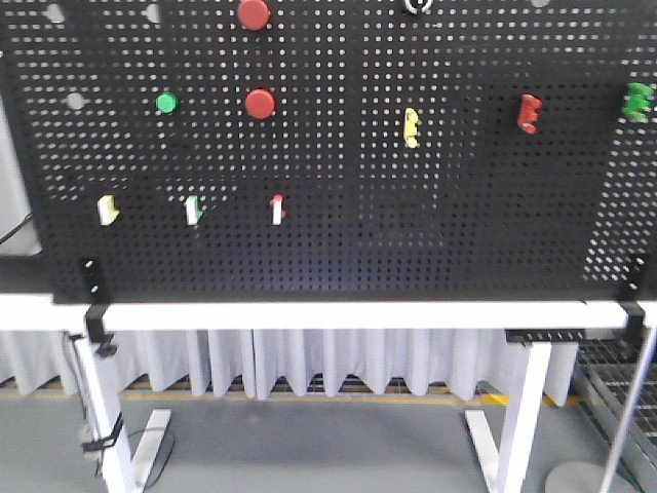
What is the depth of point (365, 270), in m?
0.823
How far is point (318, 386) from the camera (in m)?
1.869
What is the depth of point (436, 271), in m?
0.822
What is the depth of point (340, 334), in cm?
174.4
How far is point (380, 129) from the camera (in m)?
0.725
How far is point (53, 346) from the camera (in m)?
1.839
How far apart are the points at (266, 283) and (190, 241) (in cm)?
14.1
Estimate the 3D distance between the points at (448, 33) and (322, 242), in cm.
34.9
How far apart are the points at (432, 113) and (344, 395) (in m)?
1.352
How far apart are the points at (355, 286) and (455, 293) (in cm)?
16.7
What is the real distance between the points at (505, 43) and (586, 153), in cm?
20.8
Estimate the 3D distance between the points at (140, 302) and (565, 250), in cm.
70.4
